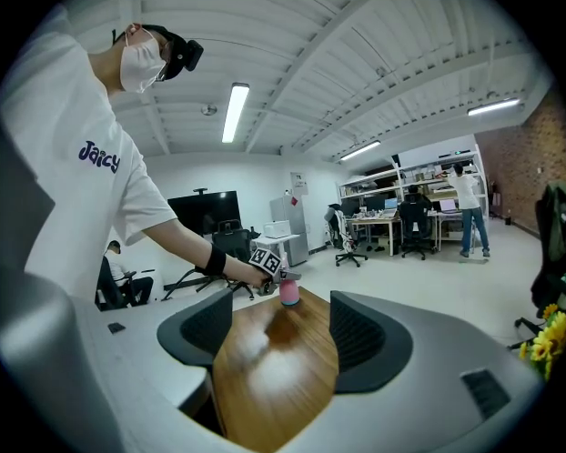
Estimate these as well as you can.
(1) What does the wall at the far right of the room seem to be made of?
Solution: It seems to be made of brick.
(2) Work out how far the spot located at (289, 293) is from the camera's viewpoint. Use centimeters.
Solution: 52 cm
(3) How far back from the lens is pixel (289, 182)? Use centimeters.
Solution: 323 cm
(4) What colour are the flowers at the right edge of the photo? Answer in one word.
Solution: Yellow
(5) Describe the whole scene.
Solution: A person in a face mask and a headset leans in from the left, reaching towards a small object on a surface between the gripper's jaws. Behind them is a bright office or workshop with desks, chairs, shelves and a large dark screen. Another person stands by the shelves in the background, and someone else is seated on the left.
